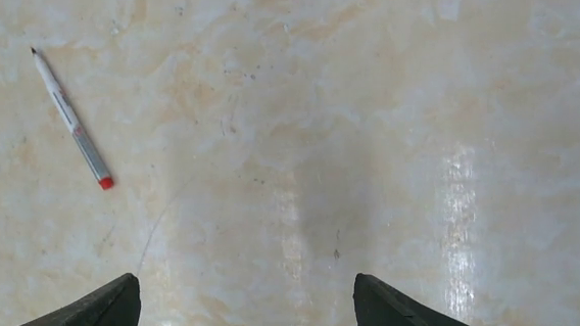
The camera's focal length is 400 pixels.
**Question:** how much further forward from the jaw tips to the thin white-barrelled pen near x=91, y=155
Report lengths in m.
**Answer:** About 0.172 m.

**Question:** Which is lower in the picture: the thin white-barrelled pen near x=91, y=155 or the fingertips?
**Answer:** The fingertips.

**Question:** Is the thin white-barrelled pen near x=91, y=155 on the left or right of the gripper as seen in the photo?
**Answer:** Left.

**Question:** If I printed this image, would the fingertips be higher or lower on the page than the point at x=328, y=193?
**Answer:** Lower.

